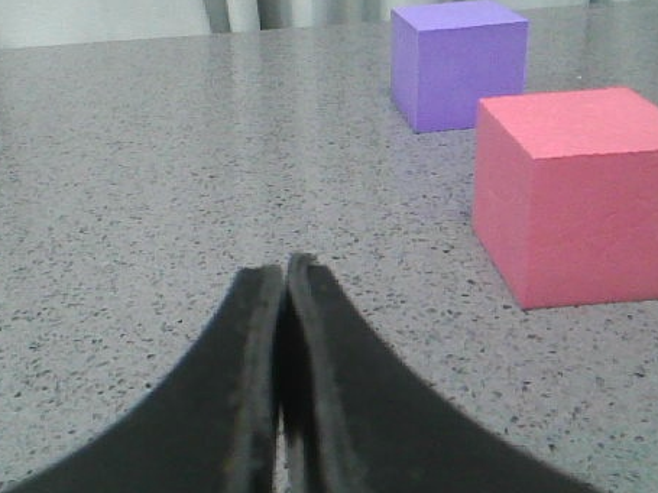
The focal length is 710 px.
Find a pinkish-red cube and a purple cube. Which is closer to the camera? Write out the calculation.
Pinkish-red cube: pixel (587, 197), depth ≈ 23.4 cm
Purple cube: pixel (457, 64), depth ≈ 38.7 cm
Comparison: 23.4 < 38.7
Answer: pinkish-red cube
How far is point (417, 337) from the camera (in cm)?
24.0
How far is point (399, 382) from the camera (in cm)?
8.0
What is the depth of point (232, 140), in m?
0.409
